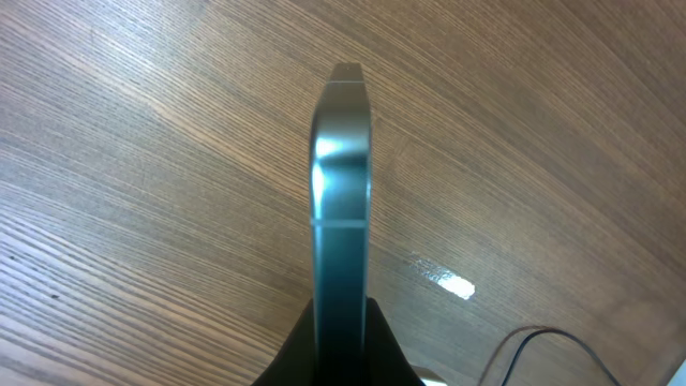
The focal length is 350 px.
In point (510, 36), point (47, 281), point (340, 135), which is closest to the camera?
point (340, 135)

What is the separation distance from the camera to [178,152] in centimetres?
28.6

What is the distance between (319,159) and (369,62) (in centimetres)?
27.4

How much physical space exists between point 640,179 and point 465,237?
223 millimetres

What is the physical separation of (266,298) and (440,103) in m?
0.24

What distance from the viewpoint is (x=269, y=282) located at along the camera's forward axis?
32.1cm

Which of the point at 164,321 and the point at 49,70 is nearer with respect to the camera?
the point at 49,70

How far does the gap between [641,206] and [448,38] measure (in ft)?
1.00

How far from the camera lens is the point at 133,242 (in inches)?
11.43

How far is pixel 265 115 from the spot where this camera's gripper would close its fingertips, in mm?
233

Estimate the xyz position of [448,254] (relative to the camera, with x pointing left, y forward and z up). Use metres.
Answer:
(-0.107, 0.355, -0.062)

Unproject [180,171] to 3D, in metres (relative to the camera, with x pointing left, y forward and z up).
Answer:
(0.136, 0.289, 0.019)

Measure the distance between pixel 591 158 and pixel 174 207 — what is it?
0.42 meters

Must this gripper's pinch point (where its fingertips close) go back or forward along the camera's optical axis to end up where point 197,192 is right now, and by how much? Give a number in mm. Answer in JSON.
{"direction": "forward", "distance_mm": 199}

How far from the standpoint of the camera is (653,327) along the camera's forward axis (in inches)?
17.06

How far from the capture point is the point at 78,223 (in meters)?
0.28

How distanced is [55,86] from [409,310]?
0.36 metres

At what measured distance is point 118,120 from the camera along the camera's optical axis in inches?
10.75

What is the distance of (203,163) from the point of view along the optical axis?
29.2 centimetres

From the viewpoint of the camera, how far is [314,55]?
295 mm

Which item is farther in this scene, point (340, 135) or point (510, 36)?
point (510, 36)

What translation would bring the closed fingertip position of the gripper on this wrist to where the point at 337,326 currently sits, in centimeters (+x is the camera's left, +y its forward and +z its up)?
(0.0, -3.1, 0.9)

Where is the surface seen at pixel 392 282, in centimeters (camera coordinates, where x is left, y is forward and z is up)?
(-4.9, 34.7, -8.8)

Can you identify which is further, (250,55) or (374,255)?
(374,255)

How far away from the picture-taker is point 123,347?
11.97 inches

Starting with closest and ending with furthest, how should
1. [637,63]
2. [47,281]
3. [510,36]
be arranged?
[47,281] < [510,36] < [637,63]

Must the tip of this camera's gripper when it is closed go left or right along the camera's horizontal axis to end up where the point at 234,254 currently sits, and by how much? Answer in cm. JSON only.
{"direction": "left", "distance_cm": 9.7}
